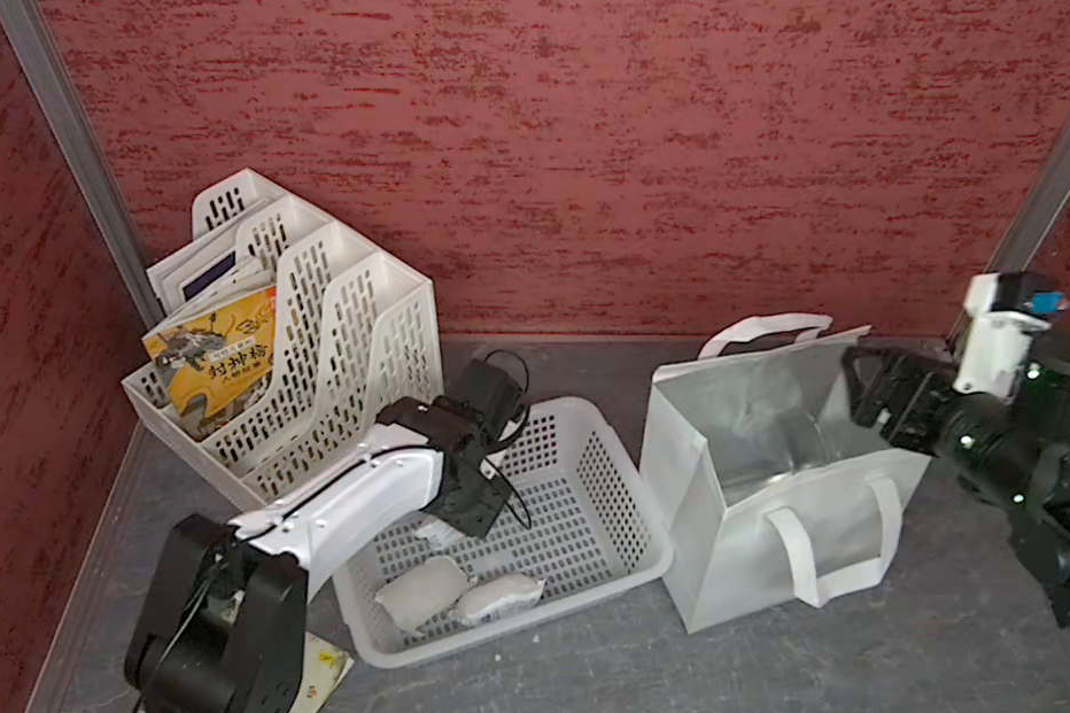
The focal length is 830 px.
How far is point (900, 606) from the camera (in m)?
0.970
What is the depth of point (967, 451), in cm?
57.9
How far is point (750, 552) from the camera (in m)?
0.829
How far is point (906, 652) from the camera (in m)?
0.933
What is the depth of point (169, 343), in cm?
92.7
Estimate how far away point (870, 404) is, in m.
0.619
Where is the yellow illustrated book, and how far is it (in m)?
(210, 363), 0.980 m
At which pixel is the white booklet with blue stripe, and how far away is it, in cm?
(216, 276), 96.4 cm
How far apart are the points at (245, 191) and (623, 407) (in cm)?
57.0
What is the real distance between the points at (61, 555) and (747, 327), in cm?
84.2
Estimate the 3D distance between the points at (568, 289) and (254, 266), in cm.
43.7
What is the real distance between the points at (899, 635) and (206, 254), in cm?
91.4
